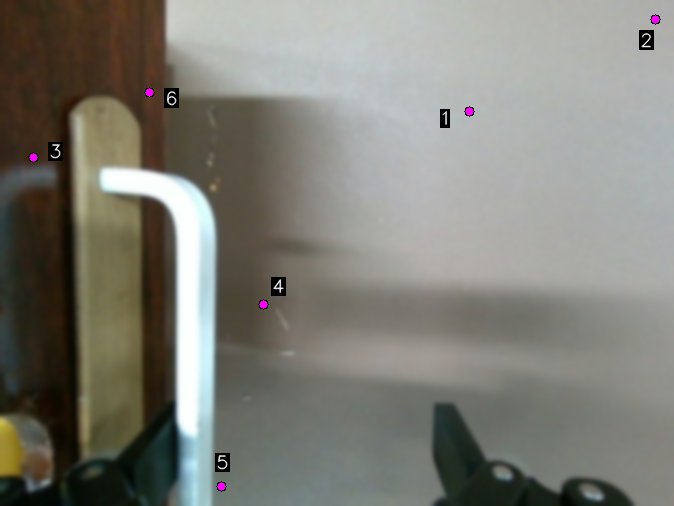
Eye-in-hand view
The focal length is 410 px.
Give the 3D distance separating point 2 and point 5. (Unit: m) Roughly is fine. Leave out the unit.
0.41

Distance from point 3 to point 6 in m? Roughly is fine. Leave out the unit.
0.05

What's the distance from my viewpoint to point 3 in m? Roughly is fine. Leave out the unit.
0.12

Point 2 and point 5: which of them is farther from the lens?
point 5

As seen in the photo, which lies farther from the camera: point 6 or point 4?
point 4

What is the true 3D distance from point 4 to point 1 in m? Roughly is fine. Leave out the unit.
0.18

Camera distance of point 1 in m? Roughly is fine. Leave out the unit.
0.24

